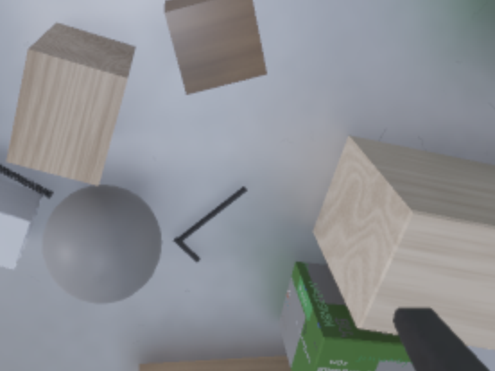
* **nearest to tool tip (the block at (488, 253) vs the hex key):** The block.
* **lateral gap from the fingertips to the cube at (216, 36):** Right: 0.5 inches.
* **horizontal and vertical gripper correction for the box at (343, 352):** Right: 2.9 inches, down: 4.7 inches.
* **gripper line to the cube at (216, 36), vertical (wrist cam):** Up: 0.8 inches.
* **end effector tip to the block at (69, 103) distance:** 5.0 inches.
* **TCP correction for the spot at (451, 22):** Right: 4.8 inches, up: 0.7 inches.
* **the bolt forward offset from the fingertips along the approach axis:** 6.5 inches.
